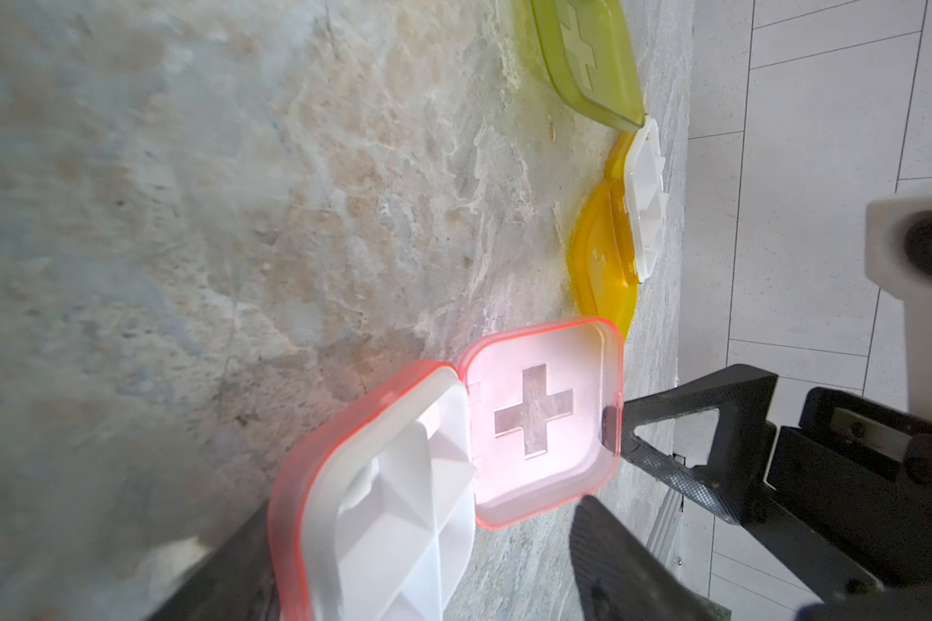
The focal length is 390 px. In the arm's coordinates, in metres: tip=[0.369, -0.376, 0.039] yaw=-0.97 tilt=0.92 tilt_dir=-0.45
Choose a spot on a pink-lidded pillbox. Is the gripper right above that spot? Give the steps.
Pink-lidded pillbox: at (485, 441)
Spot straight below the gripper: (376, 478)
Error right in the picture ≈ 0.049 m
Error up in the picture ≈ -0.006 m, after correcting for the viewing angle (in raw pixels, the point is above the landing spot)
Picture right, in the arm's axes = (cos(yaw), sin(yaw)) = (cos(-0.97), sin(-0.97)) = (0.565, -0.825)
Picture up, in the arm's axes = (-sin(yaw), cos(yaw)) = (0.825, 0.565)
Move = error right × picture right + error up × picture up = 0.049 × (0.565, -0.825) + (-0.006) × (0.825, 0.565) = (0.023, -0.044) m
Goal = tip + move = (0.369, -0.376) + (0.023, -0.044) = (0.392, -0.420) m
Distance to move = √(0.023² + (-0.044)²) = 0.050 m
Lined up (within 0.02 m)? 0.050 ≥ 0.02, so no
